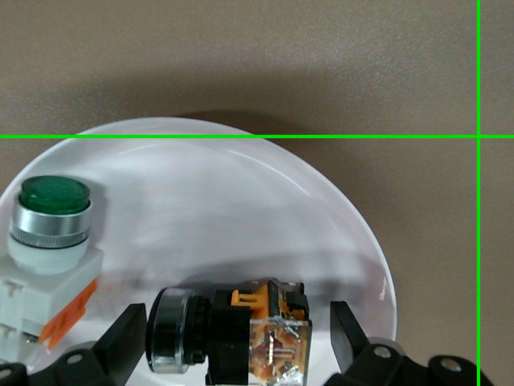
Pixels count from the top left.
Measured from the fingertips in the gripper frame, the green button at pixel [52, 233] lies 2.6 in left, 2.0 in up and 1.7 in back.
